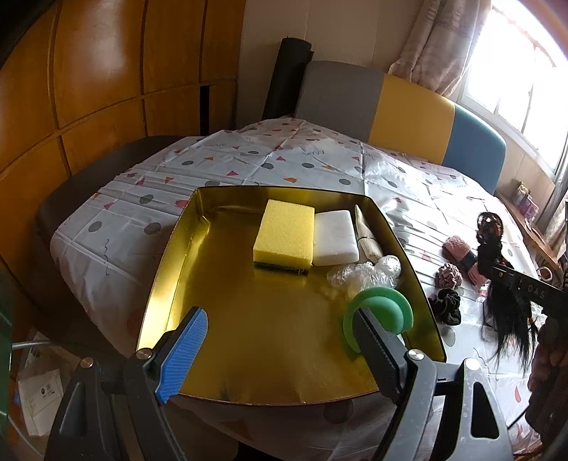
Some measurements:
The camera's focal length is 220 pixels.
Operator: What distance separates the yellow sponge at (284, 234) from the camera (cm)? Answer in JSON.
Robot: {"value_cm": 27.0}
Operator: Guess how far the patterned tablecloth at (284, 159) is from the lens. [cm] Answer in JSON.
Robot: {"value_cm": 53.0}
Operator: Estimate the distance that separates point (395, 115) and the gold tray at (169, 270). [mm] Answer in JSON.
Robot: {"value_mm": 1046}
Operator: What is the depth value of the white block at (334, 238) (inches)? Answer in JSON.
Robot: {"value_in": 10.8}
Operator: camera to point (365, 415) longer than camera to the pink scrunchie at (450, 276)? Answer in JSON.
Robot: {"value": false}
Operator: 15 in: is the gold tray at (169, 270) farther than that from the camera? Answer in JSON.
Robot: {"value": false}
